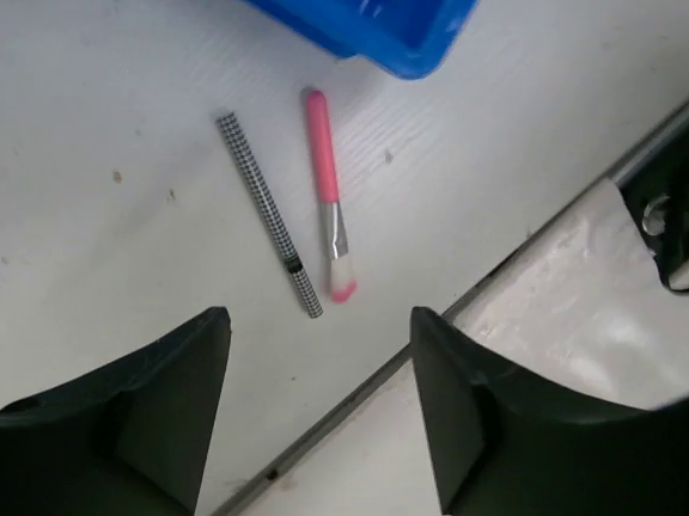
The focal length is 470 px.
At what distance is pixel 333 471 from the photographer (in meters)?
0.35

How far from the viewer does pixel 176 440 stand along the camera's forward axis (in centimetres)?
10.2

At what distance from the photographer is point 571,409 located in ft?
0.22

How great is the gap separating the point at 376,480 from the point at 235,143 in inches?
11.04

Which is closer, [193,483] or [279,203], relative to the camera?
[193,483]

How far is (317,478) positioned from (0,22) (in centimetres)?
32.9

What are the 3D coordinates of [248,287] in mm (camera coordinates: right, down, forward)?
(-56, 17, 273)

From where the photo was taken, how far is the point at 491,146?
0.28 metres

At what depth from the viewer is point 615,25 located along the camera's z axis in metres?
0.28

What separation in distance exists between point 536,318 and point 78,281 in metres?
0.30

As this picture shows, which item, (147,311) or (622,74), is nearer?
(147,311)

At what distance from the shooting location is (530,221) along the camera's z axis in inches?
12.49

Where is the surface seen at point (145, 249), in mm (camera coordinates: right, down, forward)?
(-106, -5, 245)

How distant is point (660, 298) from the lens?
0.38m

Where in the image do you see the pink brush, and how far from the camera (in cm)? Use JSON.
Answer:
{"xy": [328, 173], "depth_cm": 25.2}

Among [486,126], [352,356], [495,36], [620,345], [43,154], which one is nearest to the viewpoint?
[43,154]

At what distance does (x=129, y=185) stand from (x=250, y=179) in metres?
0.06

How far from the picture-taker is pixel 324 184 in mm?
255
